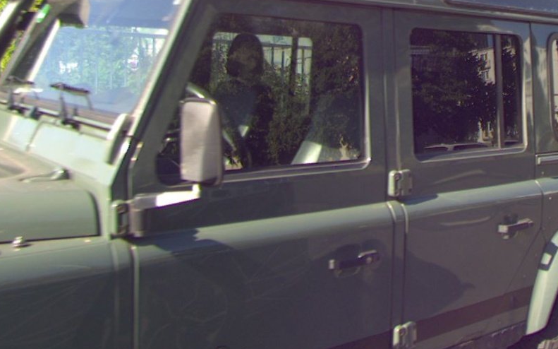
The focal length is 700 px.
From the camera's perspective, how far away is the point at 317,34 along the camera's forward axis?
8.45 feet

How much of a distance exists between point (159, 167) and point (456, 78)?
1.43m

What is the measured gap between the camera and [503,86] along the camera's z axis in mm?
2830

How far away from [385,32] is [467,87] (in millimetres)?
802

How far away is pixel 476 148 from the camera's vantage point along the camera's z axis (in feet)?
9.05

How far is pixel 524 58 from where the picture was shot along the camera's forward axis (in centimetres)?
271

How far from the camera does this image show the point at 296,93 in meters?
2.31

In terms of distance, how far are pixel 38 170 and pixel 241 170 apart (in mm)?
1055

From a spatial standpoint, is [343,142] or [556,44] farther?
[343,142]

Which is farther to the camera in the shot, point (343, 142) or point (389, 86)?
point (343, 142)

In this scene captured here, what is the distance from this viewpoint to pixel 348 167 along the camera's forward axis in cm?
343

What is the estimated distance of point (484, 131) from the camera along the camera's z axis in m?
2.87

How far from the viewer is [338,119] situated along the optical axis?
3.99m

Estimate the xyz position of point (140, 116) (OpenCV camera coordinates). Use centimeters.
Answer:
(-34, -15, 183)

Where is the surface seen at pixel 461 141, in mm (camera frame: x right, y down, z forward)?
(815, -141, 3051)

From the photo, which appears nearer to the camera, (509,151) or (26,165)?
(26,165)

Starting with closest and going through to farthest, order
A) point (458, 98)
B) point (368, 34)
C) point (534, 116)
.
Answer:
point (368, 34), point (534, 116), point (458, 98)

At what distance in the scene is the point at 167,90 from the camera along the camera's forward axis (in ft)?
7.36

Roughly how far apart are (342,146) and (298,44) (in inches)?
58.2

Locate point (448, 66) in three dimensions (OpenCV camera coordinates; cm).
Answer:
(70, -43, 279)

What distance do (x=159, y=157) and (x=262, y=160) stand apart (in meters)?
0.61

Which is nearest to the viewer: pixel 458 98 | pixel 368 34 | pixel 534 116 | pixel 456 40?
pixel 368 34

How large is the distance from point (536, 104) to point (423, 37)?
2.27ft
